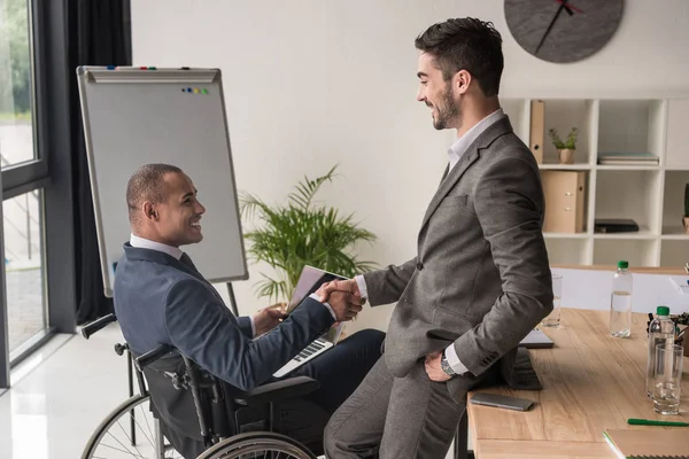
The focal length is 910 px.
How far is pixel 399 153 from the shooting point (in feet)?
17.6

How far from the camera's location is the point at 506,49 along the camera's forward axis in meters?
5.20

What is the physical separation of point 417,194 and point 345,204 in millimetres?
433

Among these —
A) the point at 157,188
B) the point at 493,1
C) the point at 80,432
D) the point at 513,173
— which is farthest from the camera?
the point at 493,1

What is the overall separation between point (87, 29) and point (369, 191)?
1.93m

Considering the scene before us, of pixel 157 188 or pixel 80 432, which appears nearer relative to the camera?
pixel 157 188

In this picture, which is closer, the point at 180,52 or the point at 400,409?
the point at 400,409

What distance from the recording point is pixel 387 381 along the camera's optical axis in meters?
2.50

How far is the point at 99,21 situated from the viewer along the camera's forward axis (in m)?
5.49

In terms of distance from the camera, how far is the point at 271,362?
2.47 metres

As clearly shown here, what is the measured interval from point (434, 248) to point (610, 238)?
3.20m

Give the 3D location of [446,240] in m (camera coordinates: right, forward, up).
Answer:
(0.24, 2.17, -0.03)

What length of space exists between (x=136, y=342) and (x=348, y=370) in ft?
2.31

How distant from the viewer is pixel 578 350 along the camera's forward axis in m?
2.49

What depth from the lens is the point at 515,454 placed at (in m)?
1.79

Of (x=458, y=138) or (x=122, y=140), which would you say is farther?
(x=122, y=140)

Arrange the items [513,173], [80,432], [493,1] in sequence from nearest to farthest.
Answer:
[513,173] → [80,432] → [493,1]

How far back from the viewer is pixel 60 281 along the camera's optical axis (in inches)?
219

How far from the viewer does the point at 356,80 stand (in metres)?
5.31

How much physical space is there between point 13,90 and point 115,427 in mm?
2105

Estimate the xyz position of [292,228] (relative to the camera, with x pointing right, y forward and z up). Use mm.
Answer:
(-289, 5059, 3)

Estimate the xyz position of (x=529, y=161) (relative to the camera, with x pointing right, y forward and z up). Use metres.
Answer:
(0.43, 2.10, 0.16)

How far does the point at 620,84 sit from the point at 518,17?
0.70 metres
